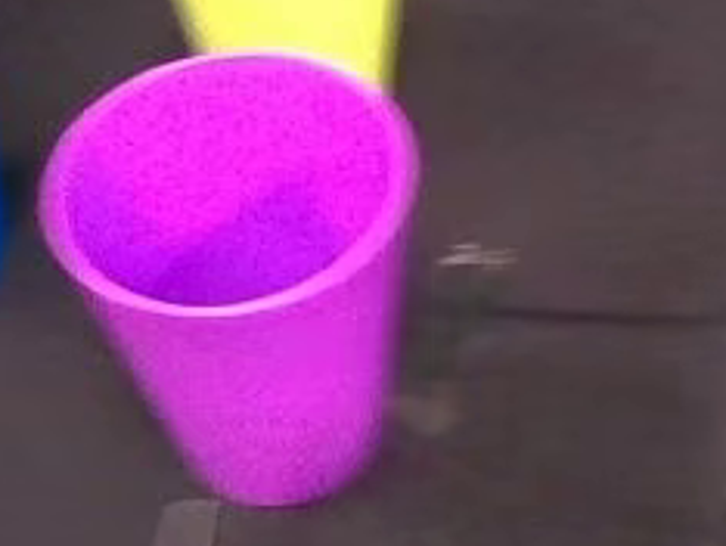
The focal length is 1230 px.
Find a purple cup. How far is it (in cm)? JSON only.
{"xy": [228, 200], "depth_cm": 25.8}
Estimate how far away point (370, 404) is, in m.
0.247
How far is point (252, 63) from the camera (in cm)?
23.7
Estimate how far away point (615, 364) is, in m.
0.283
